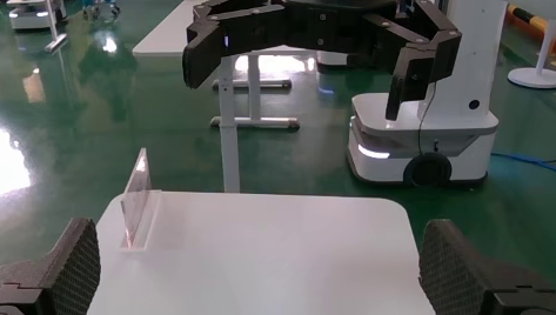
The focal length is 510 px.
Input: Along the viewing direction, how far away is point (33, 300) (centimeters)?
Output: 10.7
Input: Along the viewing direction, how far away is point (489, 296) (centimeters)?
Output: 12.2
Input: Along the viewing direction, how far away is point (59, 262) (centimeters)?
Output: 12.4
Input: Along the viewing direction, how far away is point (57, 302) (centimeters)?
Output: 11.5
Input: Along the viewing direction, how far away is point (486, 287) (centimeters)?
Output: 12.3
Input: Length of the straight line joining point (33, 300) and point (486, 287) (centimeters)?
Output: 10.5
